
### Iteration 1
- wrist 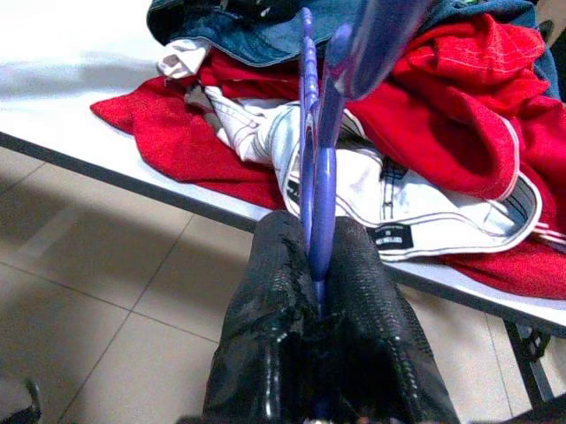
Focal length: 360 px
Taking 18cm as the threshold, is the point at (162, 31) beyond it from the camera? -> Yes
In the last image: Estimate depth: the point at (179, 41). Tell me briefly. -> 32.9cm from the camera.

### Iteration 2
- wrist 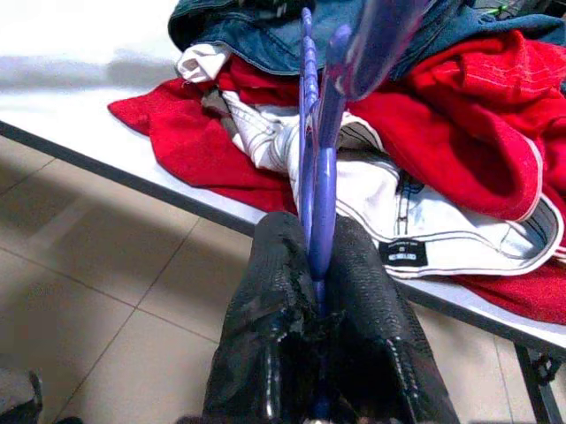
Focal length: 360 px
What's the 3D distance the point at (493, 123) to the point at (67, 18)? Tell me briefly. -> ~47.9cm

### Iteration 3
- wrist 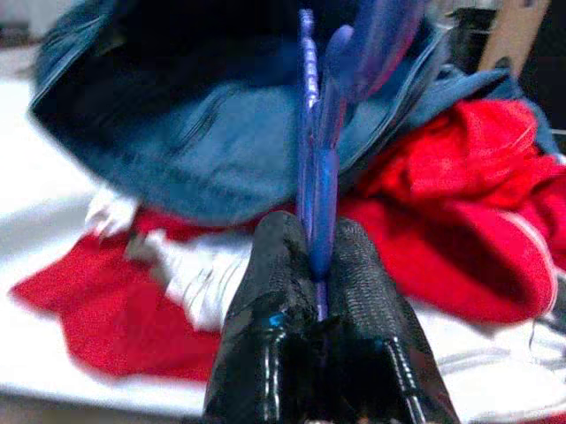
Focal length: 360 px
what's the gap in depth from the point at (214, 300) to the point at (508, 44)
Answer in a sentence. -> The point at (508, 44) is farther by 63.9cm.
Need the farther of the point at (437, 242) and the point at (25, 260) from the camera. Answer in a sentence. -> The point at (25, 260) is further.
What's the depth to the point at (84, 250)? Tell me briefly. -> Close to 31.0cm.
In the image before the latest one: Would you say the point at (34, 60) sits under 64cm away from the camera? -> Yes
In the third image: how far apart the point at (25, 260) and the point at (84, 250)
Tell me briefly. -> About 4.7cm.
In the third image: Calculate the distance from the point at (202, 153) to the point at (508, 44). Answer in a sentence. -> That's roughly 90.4cm.
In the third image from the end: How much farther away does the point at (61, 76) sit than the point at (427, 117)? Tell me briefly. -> Roughly 6.7cm farther from the camera.
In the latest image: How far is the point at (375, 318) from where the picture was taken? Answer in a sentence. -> That's 5.8cm.
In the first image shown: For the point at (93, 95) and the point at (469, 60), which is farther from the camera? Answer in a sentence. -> It's the point at (93, 95).
